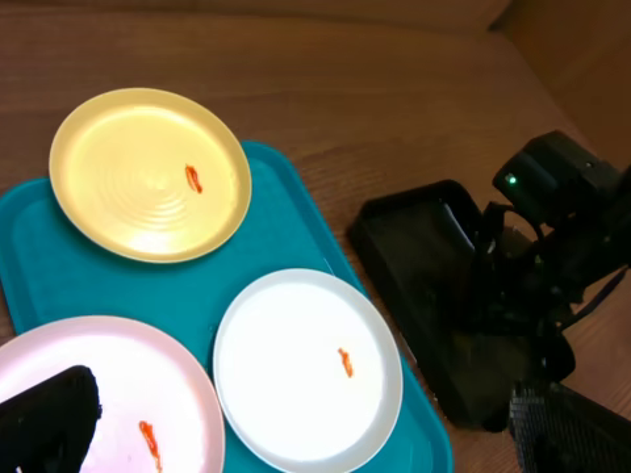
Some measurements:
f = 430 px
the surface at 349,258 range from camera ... 49.4 centimeters.
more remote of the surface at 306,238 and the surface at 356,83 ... The surface at 356,83.
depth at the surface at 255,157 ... 49.8 centimeters.
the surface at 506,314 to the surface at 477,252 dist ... 6.9 centimeters.
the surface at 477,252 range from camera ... 45.0 centimeters.
